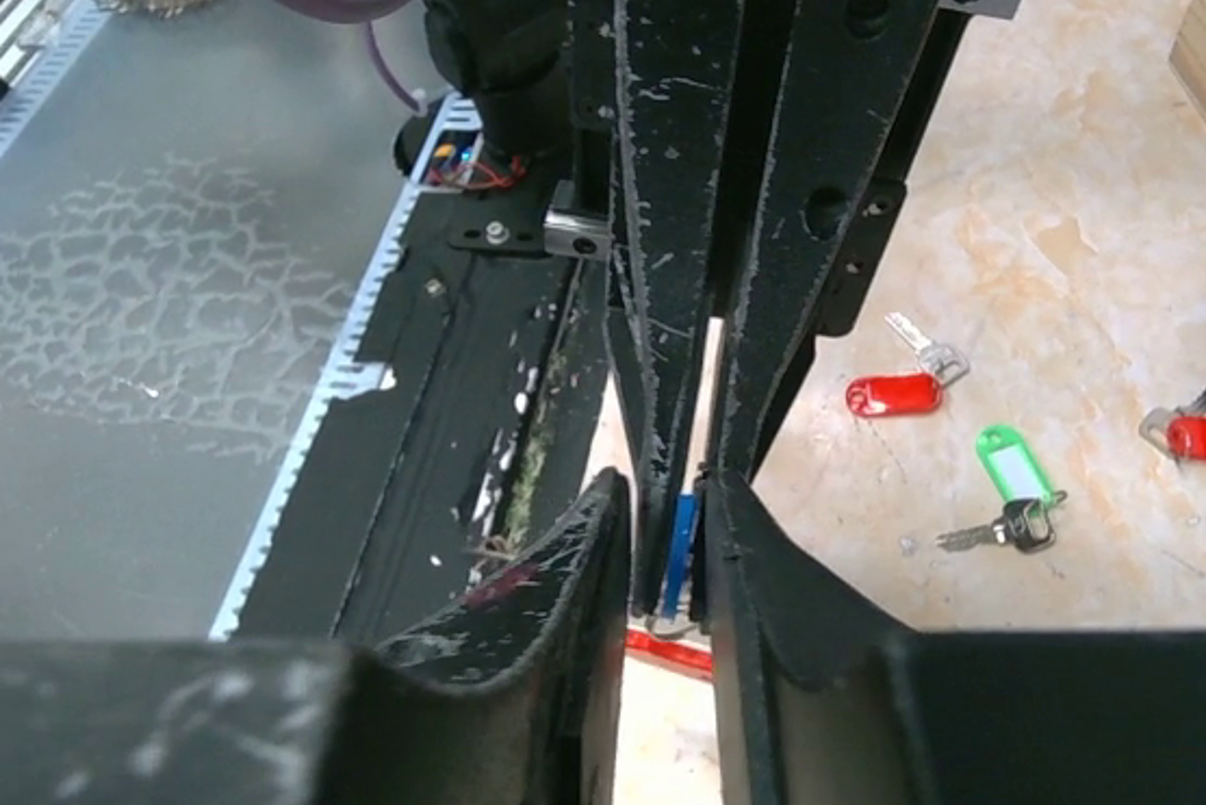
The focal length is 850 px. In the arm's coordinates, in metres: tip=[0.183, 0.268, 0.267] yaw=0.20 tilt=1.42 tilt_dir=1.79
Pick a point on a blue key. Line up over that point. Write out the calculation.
Blue key: pixel (677, 547)
Spot straight below the gripper: (673, 491)
Error right in the image ≈ 0.000 m
Error up in the image ≈ -0.008 m
Image right, in the arm's axes = (cos(yaw), sin(yaw)) = (cos(0.20), sin(0.20)) = (0.980, 0.199)
Image up, in the arm's axes = (-sin(yaw), cos(yaw)) = (-0.199, 0.980)
Move = error right · image right + error up · image up = 0.000 · (0.980, 0.199) + (-0.008) · (-0.199, 0.980) = (0.002, -0.008) m
Target = tip + move = (0.183, 0.268) + (0.002, -0.008) = (0.185, 0.260) m
Length of the move = √(0.002² + (-0.008)²) = 0.008 m
Lined up to begin with (within 0.02 m)? 0.008 < 0.02, so yes
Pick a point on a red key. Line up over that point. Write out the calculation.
Red key: pixel (894, 393)
Spot straight below the gripper: (673, 491)
Error right in the image ≈ 0.082 m
Error up in the image ≈ 0.158 m
Image right, in the arm's axes = (cos(yaw), sin(yaw)) = (cos(0.20), sin(0.20)) = (0.980, 0.199)
Image up, in the arm's axes = (-sin(yaw), cos(yaw)) = (-0.199, 0.980)
Move = error right · image right + error up · image up = 0.082 · (0.980, 0.199) + 0.158 · (-0.199, 0.980) = (0.049, 0.171) m
Target = tip + move = (0.183, 0.268) + (0.049, 0.171) = (0.232, 0.439) m
Length of the move = √(0.049² + 0.171²) = 0.178 m
Lined up to begin with (within 0.02 m)? 0.178 ≥ 0.02, so no
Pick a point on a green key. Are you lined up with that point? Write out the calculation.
Green key: pixel (1009, 474)
Spot straight below the gripper: (673, 491)
Error right in the image ≈ 0.132 m
Error up in the image ≈ 0.111 m
Image right, in the arm's axes = (cos(yaw), sin(yaw)) = (cos(0.20), sin(0.20)) = (0.980, 0.199)
Image up, in the arm's axes = (-sin(yaw), cos(yaw)) = (-0.199, 0.980)
Move = error right · image right + error up · image up = 0.132 · (0.980, 0.199) + 0.111 · (-0.199, 0.980) = (0.107, 0.135) m
Target = tip + move = (0.183, 0.268) + (0.107, 0.135) = (0.290, 0.403) m
Length of the move = √(0.107² + 0.135²) = 0.172 m
Lined up (within 0.02 m)? 0.172 ≥ 0.02, so no
